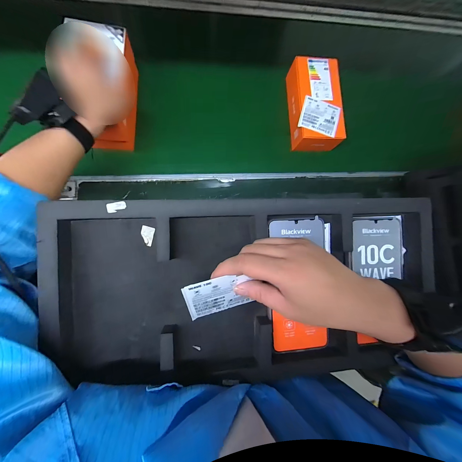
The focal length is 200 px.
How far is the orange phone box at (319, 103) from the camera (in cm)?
46.3
